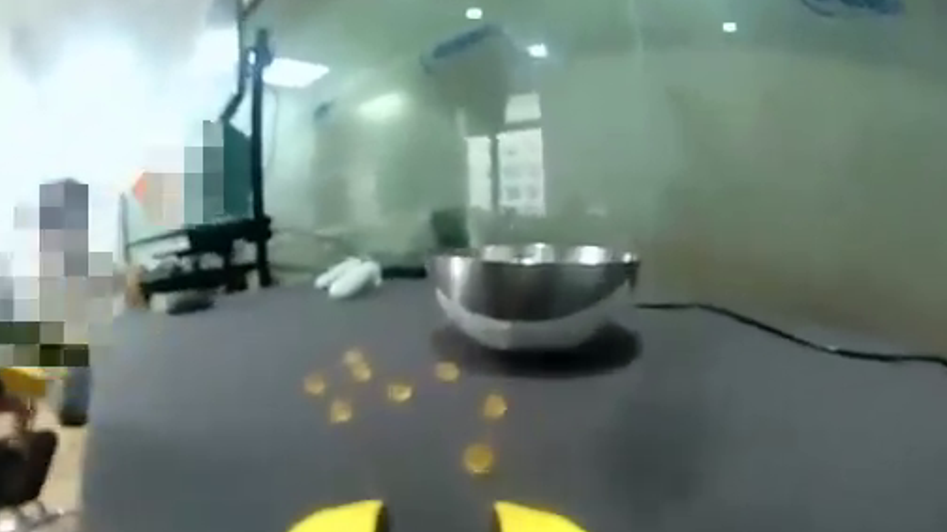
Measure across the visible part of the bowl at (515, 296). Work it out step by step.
Actual size ~ 15.4 cm
Opposite edges: (438, 297), (628, 297)
Apparent size = 628 - 438 = 190 px
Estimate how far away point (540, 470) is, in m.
0.183
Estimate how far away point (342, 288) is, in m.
0.639
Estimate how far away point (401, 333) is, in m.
0.431
